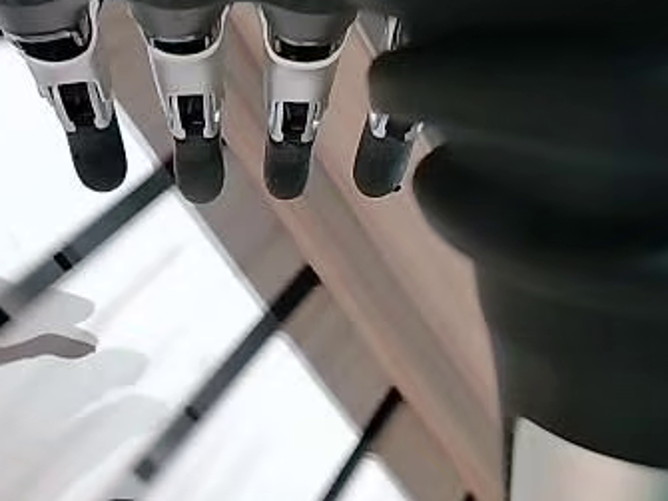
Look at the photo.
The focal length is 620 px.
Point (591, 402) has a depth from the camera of 67 mm.
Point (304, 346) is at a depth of 353 mm.
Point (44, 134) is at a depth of 280 mm.
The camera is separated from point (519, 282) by 64 mm.
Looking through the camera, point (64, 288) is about 275 mm away.
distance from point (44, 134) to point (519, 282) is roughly 269 mm
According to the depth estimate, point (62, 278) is 276 mm from the camera.
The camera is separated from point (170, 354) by 299 mm.
